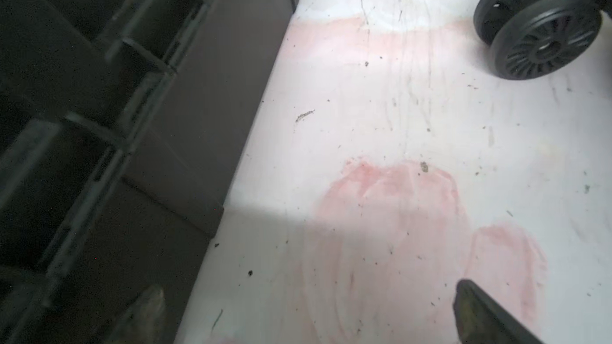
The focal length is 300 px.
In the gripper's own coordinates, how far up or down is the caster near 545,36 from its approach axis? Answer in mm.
Up by 60 millimetres.

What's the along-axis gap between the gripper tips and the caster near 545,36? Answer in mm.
About 107 millimetres.

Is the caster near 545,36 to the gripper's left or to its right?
Right!

